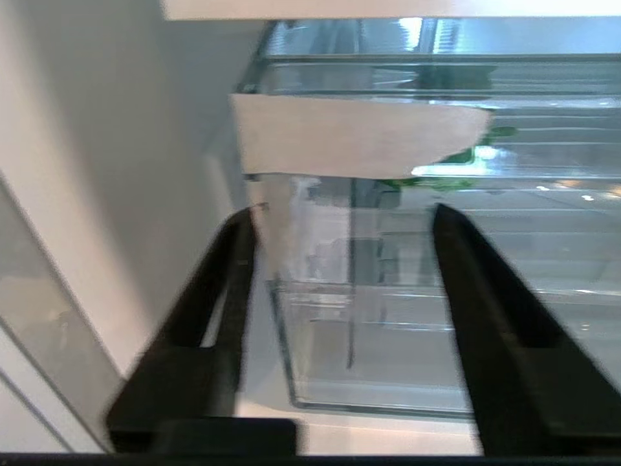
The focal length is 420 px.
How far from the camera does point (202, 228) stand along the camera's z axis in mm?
302

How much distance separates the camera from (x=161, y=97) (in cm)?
23.8

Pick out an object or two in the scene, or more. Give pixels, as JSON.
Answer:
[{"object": "green pepper", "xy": [458, 158]}, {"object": "white label", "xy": [358, 136]}]

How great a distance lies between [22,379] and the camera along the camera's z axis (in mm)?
304

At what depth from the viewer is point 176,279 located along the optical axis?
0.316 metres

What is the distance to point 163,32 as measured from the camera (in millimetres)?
221
